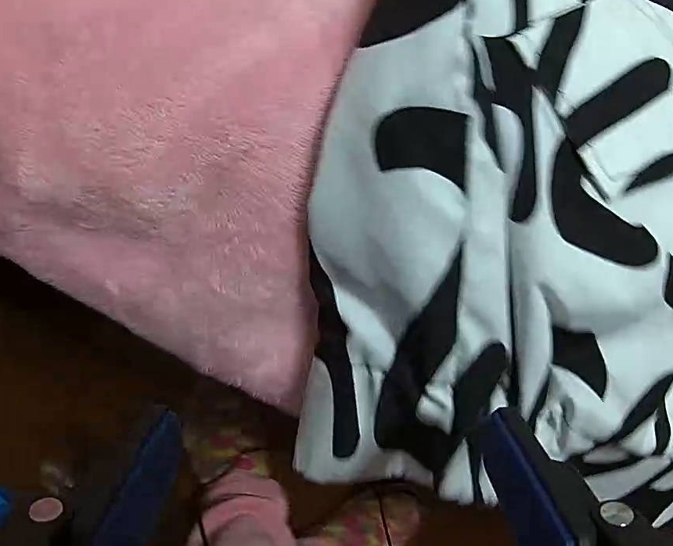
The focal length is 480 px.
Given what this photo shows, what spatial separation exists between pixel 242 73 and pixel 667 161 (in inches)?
5.89

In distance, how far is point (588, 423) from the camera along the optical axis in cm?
13.4

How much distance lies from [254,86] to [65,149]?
6.7cm

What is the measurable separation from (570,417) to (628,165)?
81 millimetres

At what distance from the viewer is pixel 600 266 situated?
12.5 centimetres

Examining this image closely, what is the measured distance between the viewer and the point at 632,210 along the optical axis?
0.130 metres

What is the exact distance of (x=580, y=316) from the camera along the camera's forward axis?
127mm

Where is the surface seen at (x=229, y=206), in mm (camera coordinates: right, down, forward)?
(-37, -23, 163)

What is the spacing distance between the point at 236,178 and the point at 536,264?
10.0 cm

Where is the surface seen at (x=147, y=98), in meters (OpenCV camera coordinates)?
(-0.063, -0.059, 0.147)

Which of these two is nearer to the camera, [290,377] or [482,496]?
[482,496]

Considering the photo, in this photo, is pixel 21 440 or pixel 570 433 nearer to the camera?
pixel 570 433

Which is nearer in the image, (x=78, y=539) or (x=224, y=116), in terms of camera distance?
(x=78, y=539)

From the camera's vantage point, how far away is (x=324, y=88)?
15.9 centimetres

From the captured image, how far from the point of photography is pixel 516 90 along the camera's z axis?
122 mm

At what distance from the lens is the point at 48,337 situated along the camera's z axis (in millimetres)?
627

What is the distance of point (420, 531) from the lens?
734 mm

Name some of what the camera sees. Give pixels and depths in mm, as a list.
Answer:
- pink bed cover (79, 57): 137 mm
